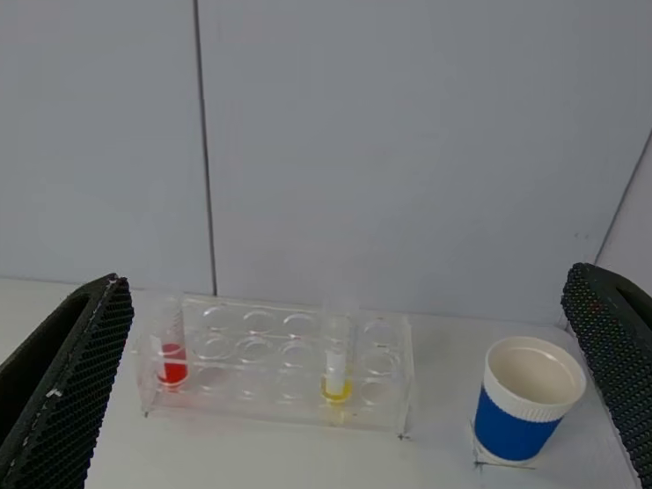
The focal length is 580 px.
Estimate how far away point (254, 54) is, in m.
0.48
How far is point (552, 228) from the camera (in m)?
0.56
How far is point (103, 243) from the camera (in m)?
0.62
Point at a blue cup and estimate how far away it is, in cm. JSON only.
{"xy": [526, 398], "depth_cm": 42.8}
